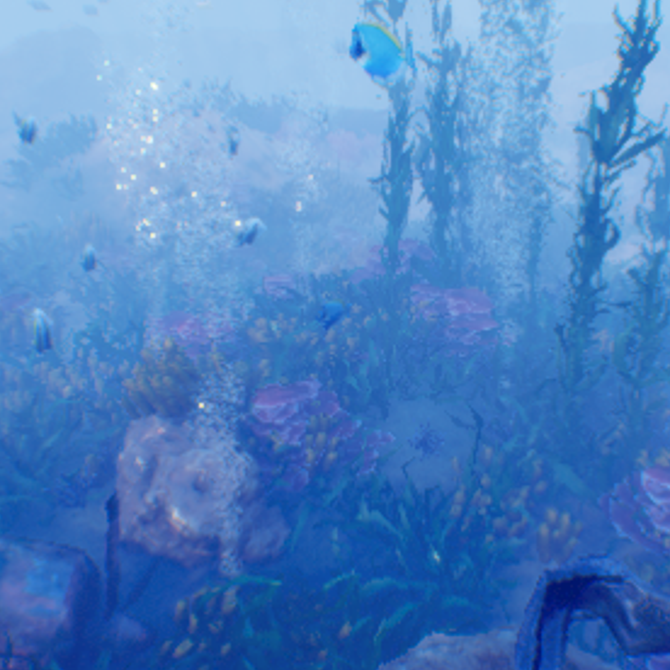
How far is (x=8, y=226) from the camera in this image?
69.0ft

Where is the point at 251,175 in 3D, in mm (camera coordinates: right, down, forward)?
(-2276, -4490, 22336)

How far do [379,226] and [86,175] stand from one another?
8.23 metres

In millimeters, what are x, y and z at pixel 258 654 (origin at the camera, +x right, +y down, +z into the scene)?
(-728, 3177, 7777)

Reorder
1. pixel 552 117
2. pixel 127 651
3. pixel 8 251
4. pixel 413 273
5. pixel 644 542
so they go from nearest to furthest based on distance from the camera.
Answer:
pixel 127 651, pixel 644 542, pixel 413 273, pixel 8 251, pixel 552 117

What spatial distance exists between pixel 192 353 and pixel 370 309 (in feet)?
10.3

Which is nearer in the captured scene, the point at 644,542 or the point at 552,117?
the point at 644,542

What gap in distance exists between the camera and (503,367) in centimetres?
1213

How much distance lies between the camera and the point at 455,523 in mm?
9924

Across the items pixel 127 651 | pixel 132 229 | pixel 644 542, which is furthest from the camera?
pixel 132 229

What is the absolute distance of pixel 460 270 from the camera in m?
13.6

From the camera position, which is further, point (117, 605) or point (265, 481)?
point (265, 481)

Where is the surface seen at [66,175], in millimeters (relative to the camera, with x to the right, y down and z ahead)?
(-7427, -4453, 22602)

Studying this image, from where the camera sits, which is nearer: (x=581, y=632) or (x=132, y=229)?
(x=581, y=632)

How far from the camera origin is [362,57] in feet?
21.0

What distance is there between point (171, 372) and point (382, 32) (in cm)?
521

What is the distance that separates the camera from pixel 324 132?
27759 millimetres

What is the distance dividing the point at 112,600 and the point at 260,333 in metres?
5.10

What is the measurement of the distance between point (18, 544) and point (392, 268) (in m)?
7.33

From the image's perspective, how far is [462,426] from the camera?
11.5 metres

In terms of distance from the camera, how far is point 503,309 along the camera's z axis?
46.8 feet

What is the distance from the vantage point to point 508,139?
15.1 metres

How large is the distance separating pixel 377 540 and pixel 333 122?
68.0 ft
